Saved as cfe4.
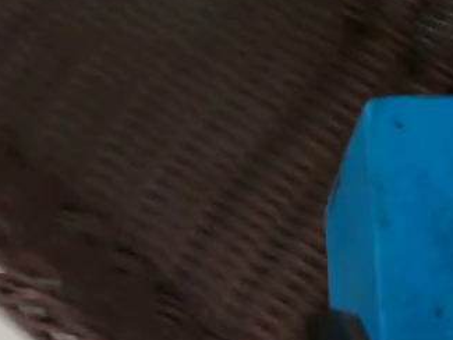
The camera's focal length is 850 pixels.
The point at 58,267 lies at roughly 27.0 centimetres from the camera.
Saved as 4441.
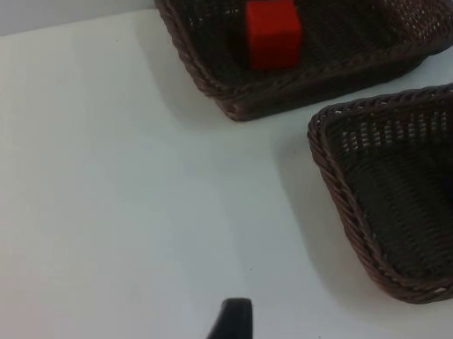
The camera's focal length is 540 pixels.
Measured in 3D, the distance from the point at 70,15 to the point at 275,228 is 34.9 centimetres.
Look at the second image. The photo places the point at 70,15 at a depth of 63.0 centimetres.
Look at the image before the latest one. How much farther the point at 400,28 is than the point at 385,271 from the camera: 21.0 centimetres.
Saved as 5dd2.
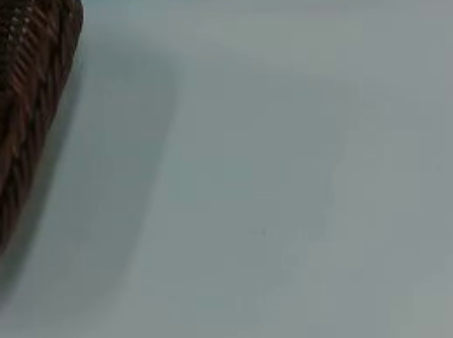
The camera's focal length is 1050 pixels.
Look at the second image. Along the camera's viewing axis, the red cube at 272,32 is 53.5 centimetres out.
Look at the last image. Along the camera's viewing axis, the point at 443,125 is 55.2 centimetres out.
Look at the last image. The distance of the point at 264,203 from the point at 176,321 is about 8.2 centimetres.
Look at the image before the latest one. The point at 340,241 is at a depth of 47.8 centimetres.
